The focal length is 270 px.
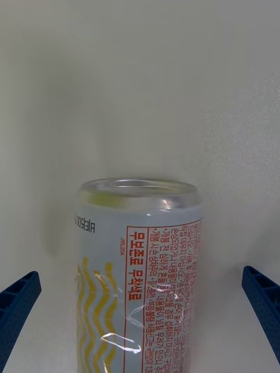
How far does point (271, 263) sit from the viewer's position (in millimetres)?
133

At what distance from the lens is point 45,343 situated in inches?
6.17

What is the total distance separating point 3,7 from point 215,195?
13.5 cm

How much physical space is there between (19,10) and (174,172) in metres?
0.10

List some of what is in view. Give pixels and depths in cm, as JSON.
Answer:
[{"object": "orange-and-white can", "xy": [139, 302], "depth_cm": 9.6}]

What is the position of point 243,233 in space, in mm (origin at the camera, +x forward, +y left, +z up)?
(134, -51, -23)

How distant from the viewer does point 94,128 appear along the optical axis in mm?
137

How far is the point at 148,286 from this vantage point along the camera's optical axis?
9.5 cm

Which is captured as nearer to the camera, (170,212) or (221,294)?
(170,212)

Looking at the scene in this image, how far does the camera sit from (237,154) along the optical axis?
0.425 feet

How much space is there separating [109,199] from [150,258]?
0.97 inches

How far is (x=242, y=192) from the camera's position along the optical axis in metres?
0.13

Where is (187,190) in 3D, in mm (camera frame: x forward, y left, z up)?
(133, -23, -2)

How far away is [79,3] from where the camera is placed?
12.8 centimetres

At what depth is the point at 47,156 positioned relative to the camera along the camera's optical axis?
140mm

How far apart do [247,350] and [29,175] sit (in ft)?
0.48

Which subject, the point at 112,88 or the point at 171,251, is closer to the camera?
the point at 171,251
